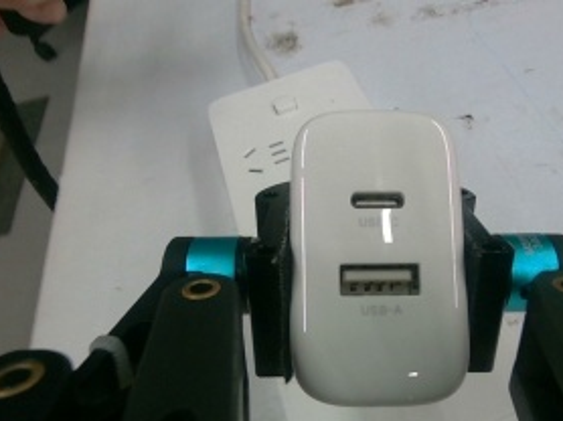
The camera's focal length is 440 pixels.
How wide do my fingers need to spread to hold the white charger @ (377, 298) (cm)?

To fit around the white charger @ (377, 298), the fingers should spread 3.3 cm.

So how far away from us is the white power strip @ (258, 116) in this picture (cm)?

From the lens, the white power strip @ (258, 116) is about 24.7 cm away.

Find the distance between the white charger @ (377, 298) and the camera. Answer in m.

The white charger @ (377, 298) appears at a camera distance of 0.084 m.

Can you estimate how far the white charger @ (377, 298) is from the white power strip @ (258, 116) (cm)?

The distance of the white power strip @ (258, 116) from the white charger @ (377, 298) is about 18.8 cm.

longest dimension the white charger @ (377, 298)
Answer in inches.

Physically, the white charger @ (377, 298) is about 2.4 in in length.

